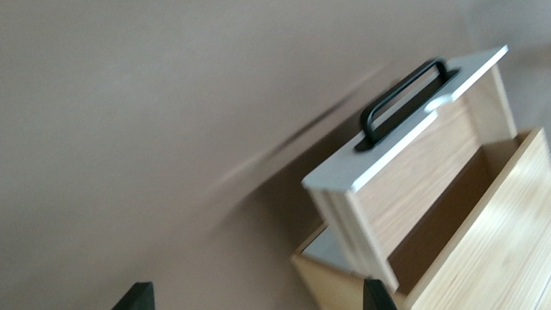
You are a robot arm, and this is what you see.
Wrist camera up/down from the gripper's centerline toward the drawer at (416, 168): up
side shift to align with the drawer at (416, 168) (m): right by 0.189
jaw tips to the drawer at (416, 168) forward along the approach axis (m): 0.313
